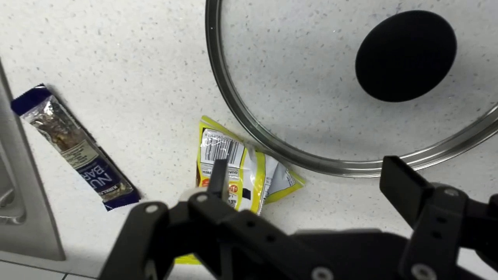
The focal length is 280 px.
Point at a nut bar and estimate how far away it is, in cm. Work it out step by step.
Pixel: (76, 149)
Edges: (24, 92), (129, 203)
Apparent size = sqrt((129 - 24)^2 + (203 - 92)^2) = 153 px
Real size ≈ 16.5 cm
Distance = focal length * real size / apparent size = 280 * 16.5 / 153 = 30.2 cm
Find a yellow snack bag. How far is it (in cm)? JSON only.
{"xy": [241, 161], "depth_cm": 26.9}
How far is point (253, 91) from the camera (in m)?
0.27
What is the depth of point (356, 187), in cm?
32.2
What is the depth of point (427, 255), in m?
0.07
